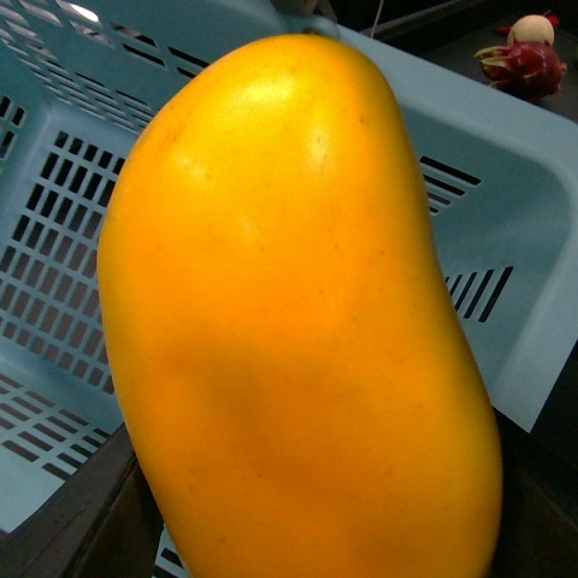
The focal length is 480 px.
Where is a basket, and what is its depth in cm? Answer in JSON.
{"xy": [17, 102], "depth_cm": 33.8}
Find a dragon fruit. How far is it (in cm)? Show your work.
Position in the image: (528, 71)
Endpoints: (478, 51), (560, 80)
Span in the image = sqrt((560 - 478)^2 + (80 - 51)^2) = 87 px
Actual span ≈ 15.0 cm
Distance from the camera = focal length * actual span / span in the image = 480 * 15.0 / 87 = 82.8 cm
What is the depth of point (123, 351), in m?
0.07
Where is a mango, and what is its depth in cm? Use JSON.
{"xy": [304, 400], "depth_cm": 6.2}
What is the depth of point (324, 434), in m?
0.06
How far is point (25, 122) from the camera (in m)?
0.35
